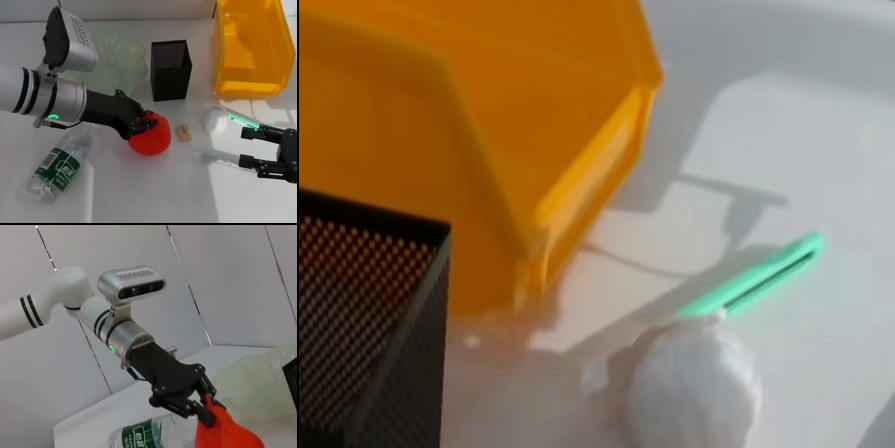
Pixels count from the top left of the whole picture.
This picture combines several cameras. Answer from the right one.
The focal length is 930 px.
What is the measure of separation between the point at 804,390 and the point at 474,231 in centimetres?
14.6

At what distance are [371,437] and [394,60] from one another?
12.9 cm

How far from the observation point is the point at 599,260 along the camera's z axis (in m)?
0.41

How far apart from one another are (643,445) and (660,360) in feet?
0.10

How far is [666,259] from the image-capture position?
0.42m

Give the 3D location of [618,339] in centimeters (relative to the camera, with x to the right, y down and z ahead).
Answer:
(0.9, 4.7, 37.3)

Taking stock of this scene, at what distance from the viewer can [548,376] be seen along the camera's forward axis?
0.35 metres

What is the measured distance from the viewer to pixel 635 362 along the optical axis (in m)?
0.32

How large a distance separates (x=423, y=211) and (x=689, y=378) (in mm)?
108

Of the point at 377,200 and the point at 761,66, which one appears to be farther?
the point at 761,66

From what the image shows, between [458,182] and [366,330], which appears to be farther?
[458,182]

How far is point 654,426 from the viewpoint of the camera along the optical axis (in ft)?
1.01

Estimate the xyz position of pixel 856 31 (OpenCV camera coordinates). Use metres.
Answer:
(0.166, -0.123, 0.616)

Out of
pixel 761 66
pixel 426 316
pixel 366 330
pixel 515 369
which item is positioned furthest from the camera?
pixel 761 66

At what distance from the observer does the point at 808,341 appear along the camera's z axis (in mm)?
386

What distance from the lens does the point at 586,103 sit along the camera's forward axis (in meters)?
0.41

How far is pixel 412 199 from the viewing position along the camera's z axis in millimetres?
322

